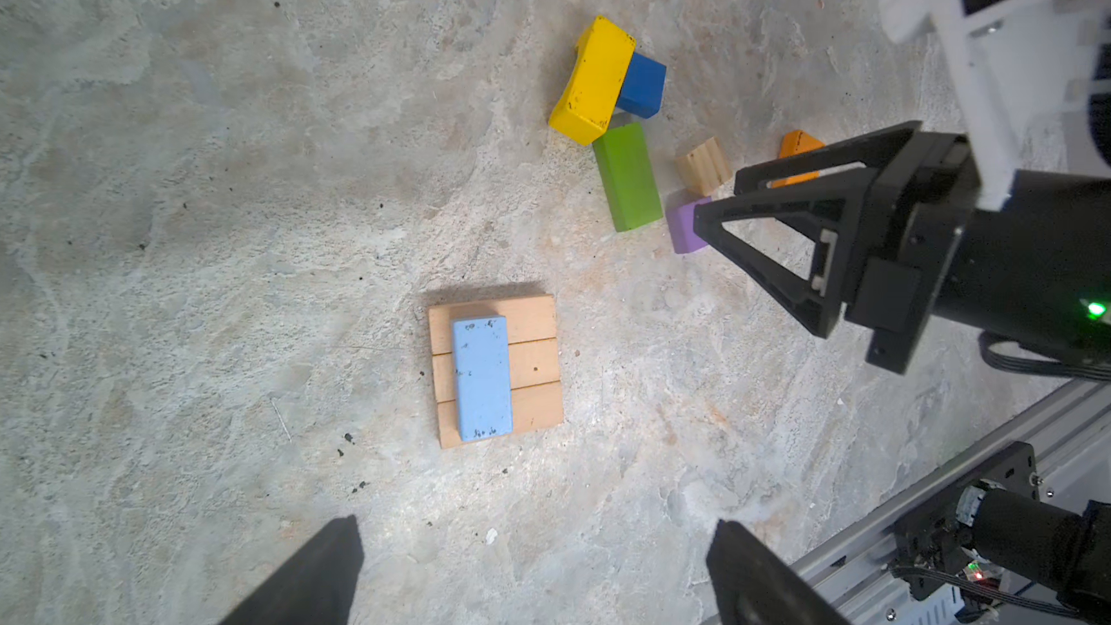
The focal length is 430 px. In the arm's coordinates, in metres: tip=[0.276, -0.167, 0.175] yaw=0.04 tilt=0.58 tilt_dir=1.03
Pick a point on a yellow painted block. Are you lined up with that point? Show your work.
Yellow painted block: at (581, 114)
Where the gripper would land: (436, 394)
Offset right in the picture ≈ 0.079 m
Offset up in the picture ≈ 0.148 m
Picture right, in the arm's axes = (cos(yaw), sin(yaw)) = (cos(0.04), sin(0.04)) = (0.999, 0.040)
Picture up, in the arm's axes = (-sin(yaw), cos(yaw)) = (-0.040, 0.999)
Move = offset right × picture right + offset up × picture up = 0.079 × (0.999, 0.040) + 0.148 × (-0.040, 0.999) = (0.073, 0.151) m
Target = tip + move = (0.276, -0.167) + (0.073, 0.151) = (0.349, -0.016) m
Length of the move = √(0.073² + 0.151²) = 0.168 m
Lined up (within 0.02 m)? 0.168 ≥ 0.02, so no
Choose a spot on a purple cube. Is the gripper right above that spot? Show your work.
Purple cube: at (680, 219)
Where the gripper would land: (436, 394)
Offset right in the picture ≈ 0.162 m
Offset up in the picture ≈ 0.099 m
Picture right, in the arm's axes = (cos(yaw), sin(yaw)) = (cos(0.04), sin(0.04)) = (0.999, 0.040)
Picture up, in the arm's axes = (-sin(yaw), cos(yaw)) = (-0.040, 0.999)
Move = offset right × picture right + offset up × picture up = 0.162 × (0.999, 0.040) + 0.099 × (-0.040, 0.999) = (0.158, 0.105) m
Target = tip + move = (0.276, -0.167) + (0.158, 0.105) = (0.434, -0.062) m
Length of the move = √(0.158² + 0.105²) = 0.190 m
Lined up (within 0.02 m)? 0.190 ≥ 0.02, so no
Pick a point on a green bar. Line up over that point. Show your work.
Green bar: at (620, 149)
Where the gripper would land: (436, 394)
Offset right in the picture ≈ 0.113 m
Offset up in the picture ≈ 0.138 m
Picture right, in the arm's axes = (cos(yaw), sin(yaw)) = (cos(0.04), sin(0.04)) = (0.999, 0.040)
Picture up, in the arm's axes = (-sin(yaw), cos(yaw)) = (-0.040, 0.999)
Move = offset right × picture right + offset up × picture up = 0.113 × (0.999, 0.040) + 0.138 × (-0.040, 0.999) = (0.107, 0.142) m
Target = tip + move = (0.276, -0.167) + (0.107, 0.142) = (0.383, -0.025) m
Length of the move = √(0.107² + 0.142²) = 0.178 m
Already lined up (within 0.02 m)? 0.178 ≥ 0.02, so no
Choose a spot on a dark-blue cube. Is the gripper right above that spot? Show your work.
Dark-blue cube: at (646, 74)
Where the gripper would land: (436, 394)
Offset right in the picture ≈ 0.130 m
Offset up in the picture ≈ 0.184 m
Picture right, in the arm's axes = (cos(yaw), sin(yaw)) = (cos(0.04), sin(0.04)) = (0.999, 0.040)
Picture up, in the arm's axes = (-sin(yaw), cos(yaw)) = (-0.040, 0.999)
Move = offset right × picture right + offset up × picture up = 0.130 × (0.999, 0.040) + 0.184 × (-0.040, 0.999) = (0.123, 0.189) m
Target = tip + move = (0.276, -0.167) + (0.123, 0.189) = (0.399, 0.022) m
Length of the move = √(0.123² + 0.189²) = 0.225 m
Lined up (within 0.02 m)? 0.225 ≥ 0.02, so no
